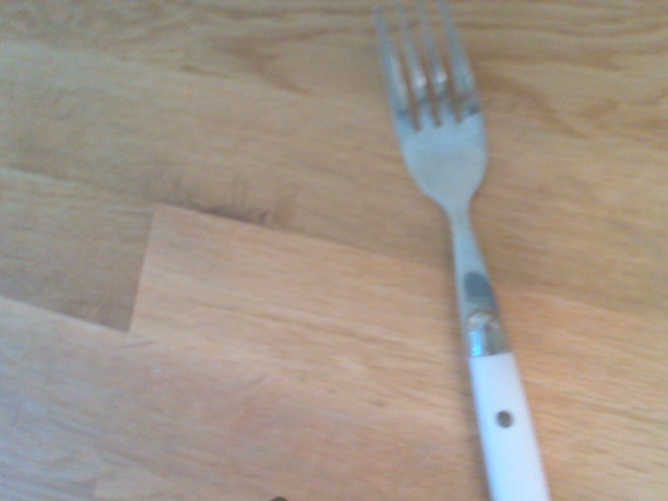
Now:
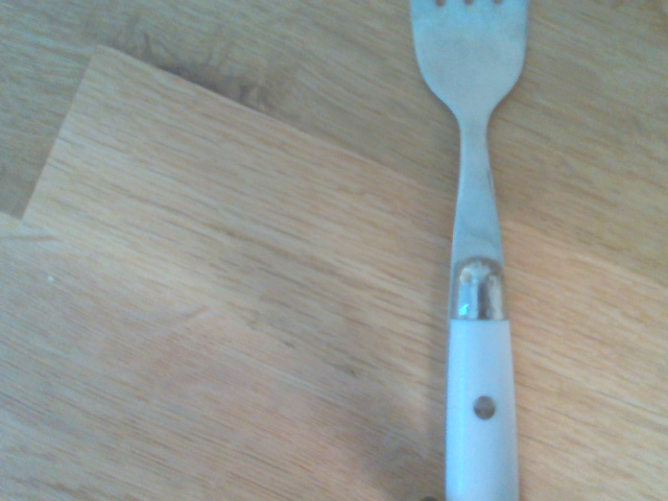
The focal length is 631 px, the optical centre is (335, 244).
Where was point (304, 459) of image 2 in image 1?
[356, 470]
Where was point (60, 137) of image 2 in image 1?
[143, 271]
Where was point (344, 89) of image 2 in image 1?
[334, 202]
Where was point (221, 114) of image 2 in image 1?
[251, 235]
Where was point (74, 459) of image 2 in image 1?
[198, 496]
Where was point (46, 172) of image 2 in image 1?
[139, 298]
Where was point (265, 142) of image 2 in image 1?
[285, 250]
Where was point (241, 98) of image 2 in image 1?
[261, 223]
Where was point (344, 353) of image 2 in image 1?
[370, 390]
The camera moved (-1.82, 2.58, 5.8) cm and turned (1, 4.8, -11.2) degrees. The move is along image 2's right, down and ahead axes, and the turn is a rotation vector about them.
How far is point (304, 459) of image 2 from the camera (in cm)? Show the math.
In image 1: (356, 470)
Lens distortion: small
Corrected for the turn = (356, 470) rotated by (-1, -4.8, 11.2) degrees = (258, 478)
Parallax in x = 258 − 304 = -46 px
Pixels from centre = 258 − 335 = -77 px
Depth = (focal length × move right − pixels from centre × move ahead) ÷ parallax = (631 × (-1.82) − (-77) × 5.8) ÷ (-46) = (-1148.42 − (-446.6)) ÷ (-46) = -701.82 ÷ (-46) = 15.3 cm
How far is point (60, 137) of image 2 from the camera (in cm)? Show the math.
In image 1: (143, 271)
Lens distortion: small
Corrected for the turn = (143, 271) rotated by (-1, -4.8, 11.2) degrees = (81, 239)
Parallax in y = 239 − 137 = 102 px
Pixels from centre = 239 − 244 = -5 px
Depth = (focal length × move down − pixels from centre × move ahead) ÷ parallax = (631 × 2.58 − (-5) × 5.8) ÷ 102 = (1627.98 − (-29)) ÷ 102 = 1656.98 ÷ 102 = 16.2 cm
